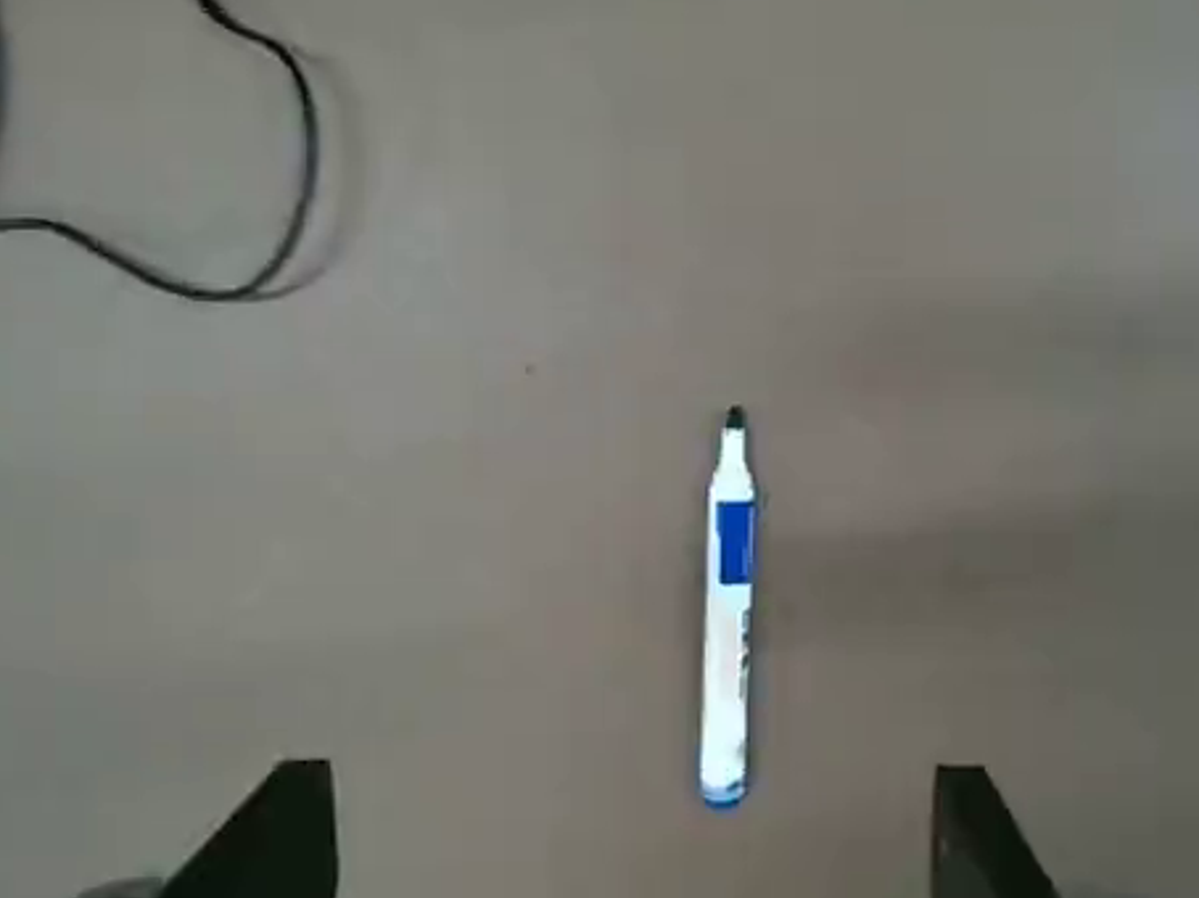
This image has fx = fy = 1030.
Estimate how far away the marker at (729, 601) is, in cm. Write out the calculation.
True span ≈ 13.9 cm
Opposite edges: (722, 807), (736, 408)
Span in pixels = sqrt((736 - 722)^2 + (807 - 408)^2) = 399 px
Distance from the camera = focal length * true span / span in pixels = 1030 * 13.9 / 399 = 35.9 cm
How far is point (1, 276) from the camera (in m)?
0.35
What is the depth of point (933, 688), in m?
0.35
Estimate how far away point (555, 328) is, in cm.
34.4
